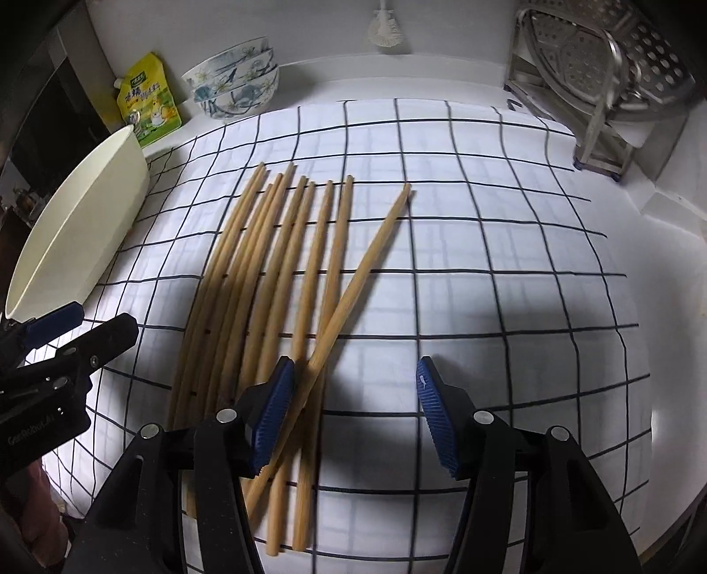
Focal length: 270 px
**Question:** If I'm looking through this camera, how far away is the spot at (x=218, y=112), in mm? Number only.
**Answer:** 239

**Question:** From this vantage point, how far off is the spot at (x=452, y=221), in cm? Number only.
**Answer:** 16.3

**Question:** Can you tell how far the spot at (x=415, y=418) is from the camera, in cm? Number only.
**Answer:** 11.7

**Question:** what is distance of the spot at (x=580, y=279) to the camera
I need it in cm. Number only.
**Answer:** 13.3

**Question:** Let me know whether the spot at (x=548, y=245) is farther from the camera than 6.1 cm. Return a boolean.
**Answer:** true

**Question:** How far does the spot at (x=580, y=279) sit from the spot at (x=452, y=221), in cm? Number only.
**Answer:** 9.8

